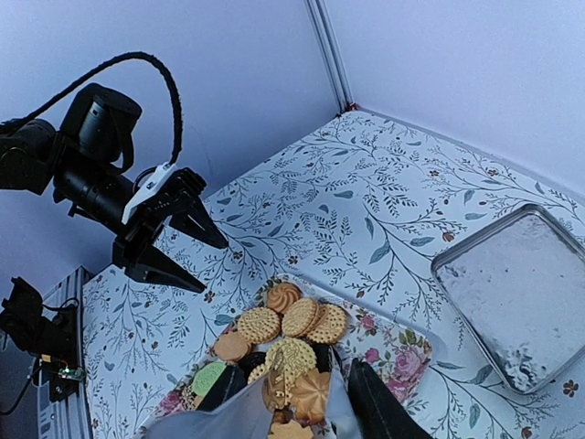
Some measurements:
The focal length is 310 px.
Prompt: If a hand at the photo's centre retreats from the metal tin at (482, 235), does it go right or left?
Response: Left.

Prompt: To drag the tray at (397, 349) toward the middle of the image, which side of it do you hold, right or left?
Response: Left.

